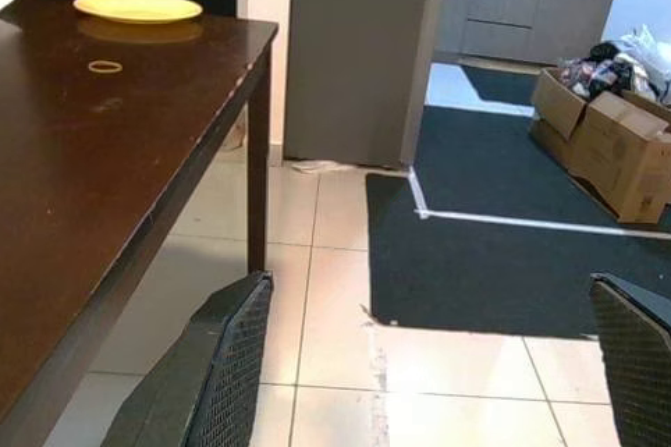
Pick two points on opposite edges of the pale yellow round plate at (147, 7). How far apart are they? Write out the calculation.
Actual size ≈ 21.1 cm
Edge pixels: (75, 7), (201, 7)
Size in the image = 201 - 75 = 126 px
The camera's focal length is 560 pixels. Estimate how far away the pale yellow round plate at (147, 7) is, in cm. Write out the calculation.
Depth = focal length · actual size / size in the image = 560 · 21.1 / 126 = 93.8 cm
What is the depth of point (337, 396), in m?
1.107
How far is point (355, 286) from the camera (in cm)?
141.1
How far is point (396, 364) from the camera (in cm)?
119.9
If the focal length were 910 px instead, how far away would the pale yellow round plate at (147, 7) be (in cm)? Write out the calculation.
Depth = focal length · actual size / size in the image = 910 · 21.1 / 126 = 152.4 cm
